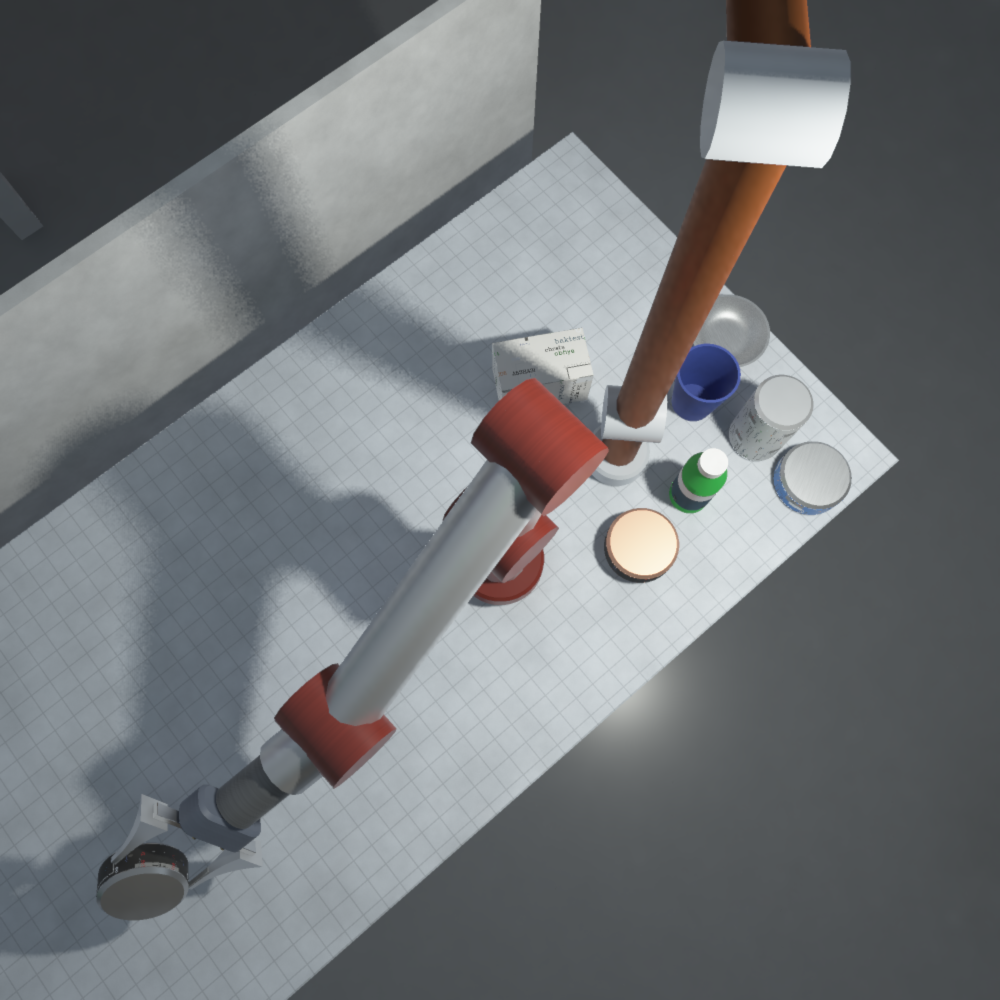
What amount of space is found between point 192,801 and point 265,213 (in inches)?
26.11

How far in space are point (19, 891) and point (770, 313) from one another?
1.612 metres

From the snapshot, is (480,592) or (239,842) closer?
(239,842)

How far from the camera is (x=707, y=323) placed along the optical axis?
1.147 metres

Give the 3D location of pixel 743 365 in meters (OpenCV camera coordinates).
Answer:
(0.302, -0.167, 1.112)

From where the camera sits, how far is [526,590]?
1.030m

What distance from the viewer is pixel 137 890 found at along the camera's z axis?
2.878 ft

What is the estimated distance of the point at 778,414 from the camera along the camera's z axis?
992 millimetres

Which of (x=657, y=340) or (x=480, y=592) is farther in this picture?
(x=480, y=592)

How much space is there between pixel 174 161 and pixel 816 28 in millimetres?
1467

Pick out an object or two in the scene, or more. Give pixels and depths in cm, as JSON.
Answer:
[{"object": "cup", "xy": [704, 381], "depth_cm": 111.4}]

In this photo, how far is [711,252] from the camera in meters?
0.579

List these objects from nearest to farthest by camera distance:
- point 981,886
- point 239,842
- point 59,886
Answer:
1. point 239,842
2. point 59,886
3. point 981,886

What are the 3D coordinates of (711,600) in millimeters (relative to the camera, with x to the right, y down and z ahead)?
(250, 119, 1061)

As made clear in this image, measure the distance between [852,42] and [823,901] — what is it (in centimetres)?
181.1

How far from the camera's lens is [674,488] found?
41.77 inches

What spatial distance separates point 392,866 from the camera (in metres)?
0.984

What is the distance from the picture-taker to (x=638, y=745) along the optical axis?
1.630 m
